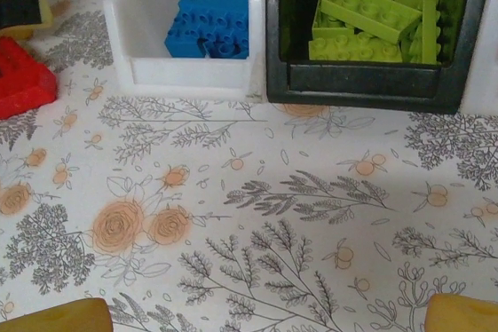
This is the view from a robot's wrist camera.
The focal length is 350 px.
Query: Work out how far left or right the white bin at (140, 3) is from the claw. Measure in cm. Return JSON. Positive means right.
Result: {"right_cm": -9.6}
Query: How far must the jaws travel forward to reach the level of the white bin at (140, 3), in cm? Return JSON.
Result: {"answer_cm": 23.5}
